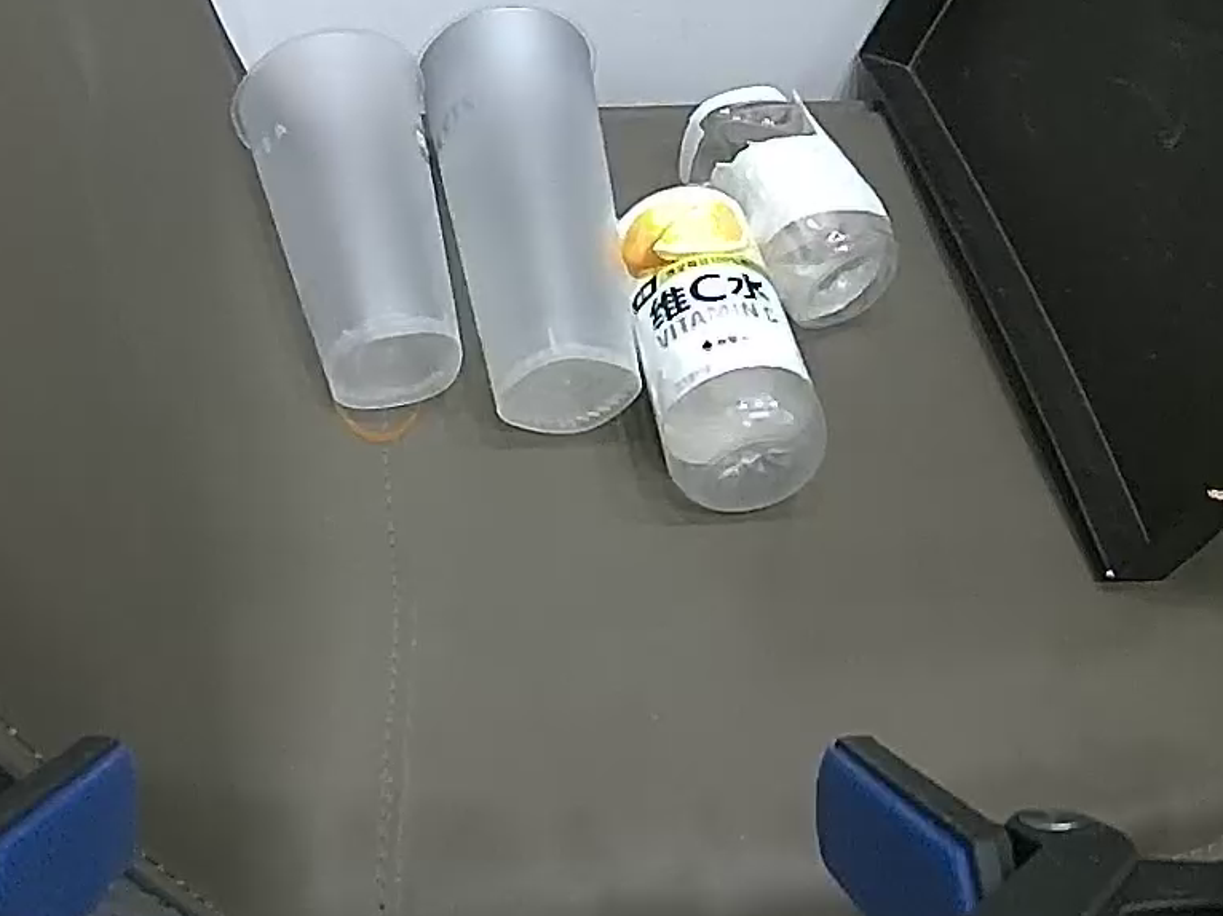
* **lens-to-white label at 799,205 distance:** 46.8 centimeters.
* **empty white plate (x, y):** Not in frame.
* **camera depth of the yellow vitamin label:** 41.7 centimeters.
